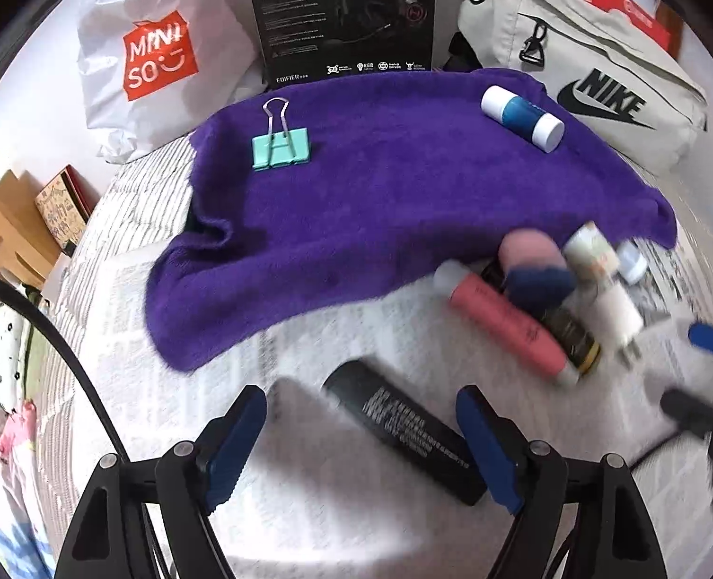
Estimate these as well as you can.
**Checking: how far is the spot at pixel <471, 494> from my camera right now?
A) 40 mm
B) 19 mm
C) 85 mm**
C

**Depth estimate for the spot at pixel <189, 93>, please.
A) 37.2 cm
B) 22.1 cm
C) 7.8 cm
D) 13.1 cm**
B

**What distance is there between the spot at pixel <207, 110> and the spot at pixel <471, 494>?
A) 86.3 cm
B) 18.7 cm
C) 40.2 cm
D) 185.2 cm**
C

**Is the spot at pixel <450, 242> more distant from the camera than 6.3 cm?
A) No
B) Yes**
B

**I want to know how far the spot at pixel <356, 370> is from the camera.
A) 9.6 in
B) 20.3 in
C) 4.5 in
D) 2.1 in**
C

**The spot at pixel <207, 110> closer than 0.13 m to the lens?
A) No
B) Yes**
A

